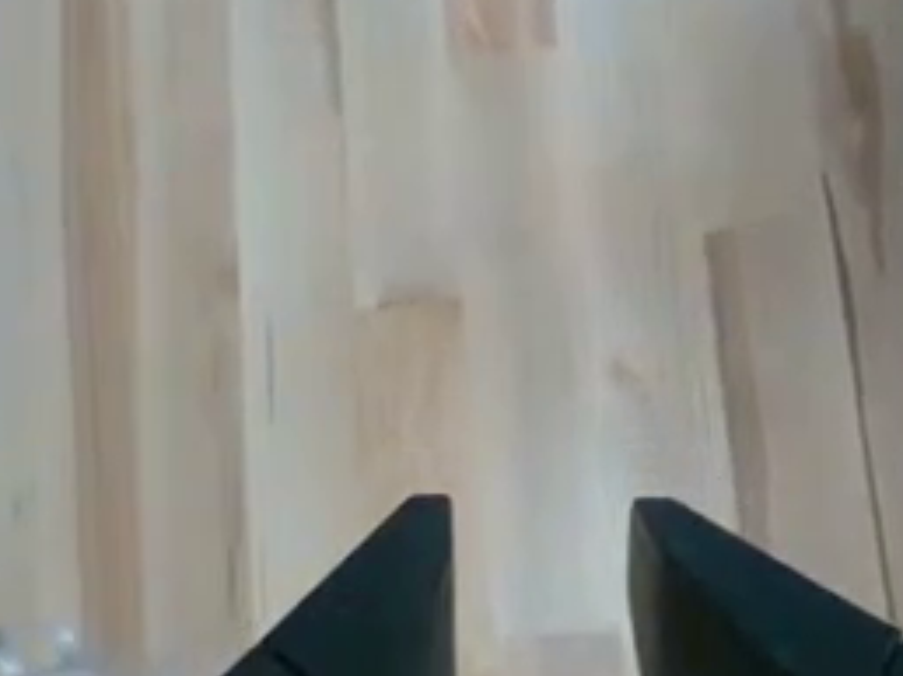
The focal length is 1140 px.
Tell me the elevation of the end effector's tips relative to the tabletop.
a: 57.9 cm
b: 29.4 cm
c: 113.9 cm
b

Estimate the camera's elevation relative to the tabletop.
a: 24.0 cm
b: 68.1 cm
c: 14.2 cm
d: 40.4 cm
d

